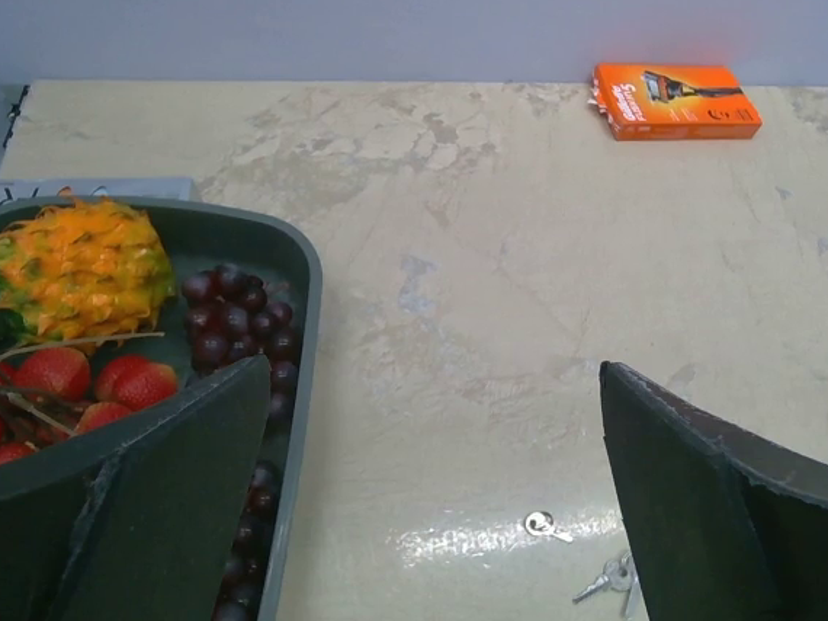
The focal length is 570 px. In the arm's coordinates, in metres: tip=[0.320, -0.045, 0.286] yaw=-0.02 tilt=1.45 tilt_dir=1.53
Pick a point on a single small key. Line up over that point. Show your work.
Single small key: pixel (541, 524)
Where the gripper would land: (400, 550)
Gap right in the picture ≈ 0.097 m
Gap up in the picture ≈ 0.018 m
Picture right, in the arm's axes = (cos(yaw), sin(yaw)) = (cos(-0.02), sin(-0.02)) = (1.000, -0.020)
Picture up, in the arm's axes = (-sin(yaw), cos(yaw)) = (0.020, 1.000)
Move = gap right × picture right + gap up × picture up = 0.097 × (1.000, -0.020) + 0.018 × (0.020, 1.000) = (0.097, 0.016) m
Goal = tip + move = (0.320, -0.045) + (0.097, 0.016) = (0.417, -0.029) m
Distance to move = √(0.097² + 0.016²) = 0.098 m
Lined up before moving (within 0.02 m)? 0.098 ≥ 0.02, so no
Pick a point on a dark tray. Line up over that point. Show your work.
Dark tray: pixel (301, 259)
Where the gripper would land: (400, 550)
Gap right in the picture ≈ -0.085 m
Gap up in the picture ≈ 0.186 m
Picture right, in the arm's axes = (cos(yaw), sin(yaw)) = (cos(-0.02), sin(-0.02)) = (1.000, -0.020)
Picture up, in the arm's axes = (-sin(yaw), cos(yaw)) = (0.020, 1.000)
Move = gap right × picture right + gap up × picture up = -0.085 × (1.000, -0.020) + 0.186 × (0.020, 1.000) = (-0.081, 0.188) m
Goal = tip + move = (0.320, -0.045) + (-0.081, 0.188) = (0.239, 0.143) m
Distance to move = √((-0.081)² + 0.188²) = 0.205 m
Lined up before moving (within 0.02 m)? 0.205 ≥ 0.02, so no
